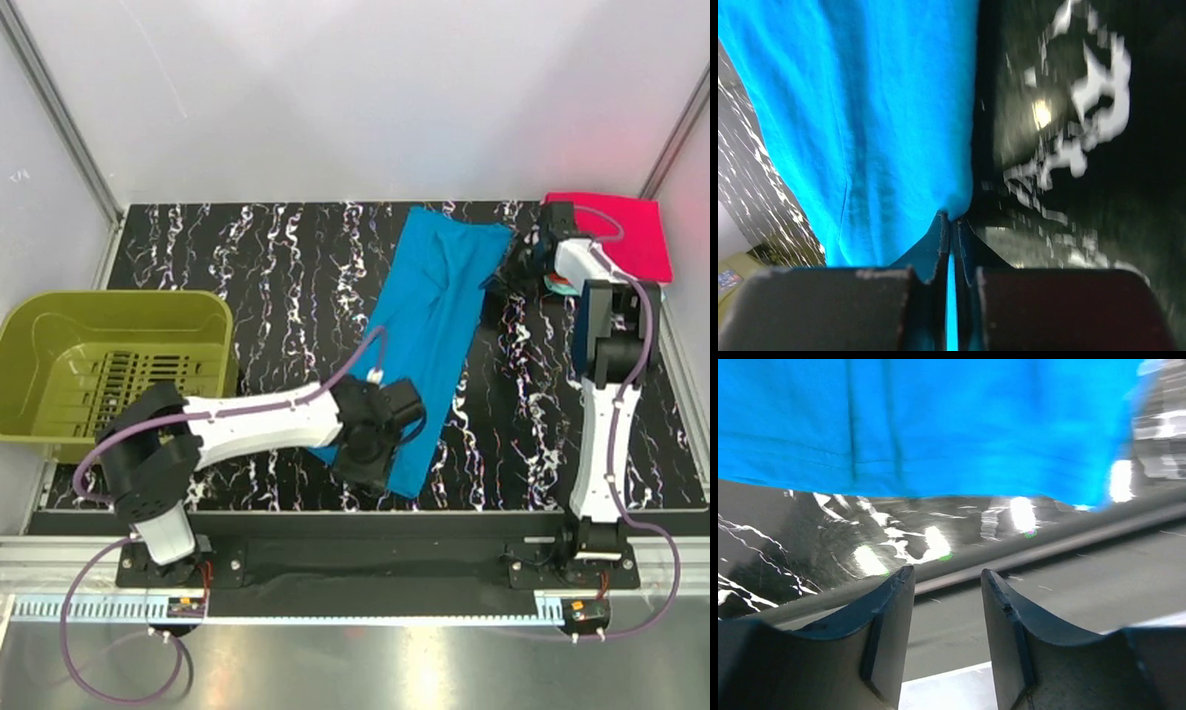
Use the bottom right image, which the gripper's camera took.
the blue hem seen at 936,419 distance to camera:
0.126 meters.
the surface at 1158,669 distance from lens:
0.031 meters.
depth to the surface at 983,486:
0.150 meters.
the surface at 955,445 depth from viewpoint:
0.134 meters.
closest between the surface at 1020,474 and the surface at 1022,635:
The surface at 1022,635.
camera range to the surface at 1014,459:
0.142 meters.
